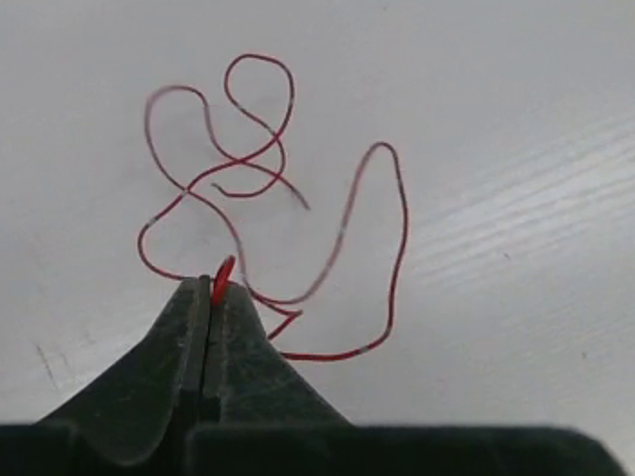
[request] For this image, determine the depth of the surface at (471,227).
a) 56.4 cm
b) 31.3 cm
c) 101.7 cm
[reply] b
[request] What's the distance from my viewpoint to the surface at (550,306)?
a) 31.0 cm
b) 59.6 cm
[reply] a
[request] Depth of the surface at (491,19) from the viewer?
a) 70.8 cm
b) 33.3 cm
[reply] b
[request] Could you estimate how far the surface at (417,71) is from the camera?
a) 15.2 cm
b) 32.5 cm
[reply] b
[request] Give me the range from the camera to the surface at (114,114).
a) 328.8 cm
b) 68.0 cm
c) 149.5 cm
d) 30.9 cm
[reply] d
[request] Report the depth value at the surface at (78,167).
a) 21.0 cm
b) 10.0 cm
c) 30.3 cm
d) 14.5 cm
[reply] c
